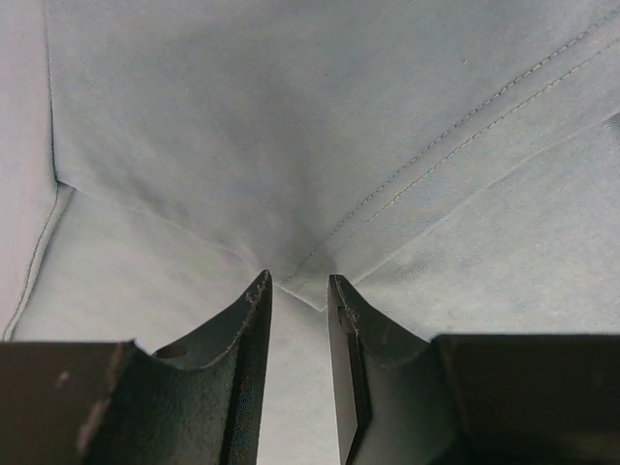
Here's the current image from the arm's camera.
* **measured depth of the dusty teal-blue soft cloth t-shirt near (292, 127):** 0.128 meters.
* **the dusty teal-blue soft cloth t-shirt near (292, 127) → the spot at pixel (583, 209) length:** 0.102 meters.
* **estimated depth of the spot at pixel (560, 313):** 0.148 meters.
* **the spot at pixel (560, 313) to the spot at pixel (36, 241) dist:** 0.225 meters.
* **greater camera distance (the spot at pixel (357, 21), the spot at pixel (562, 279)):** The spot at pixel (562, 279).
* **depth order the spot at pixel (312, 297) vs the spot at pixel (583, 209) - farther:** The spot at pixel (312, 297).
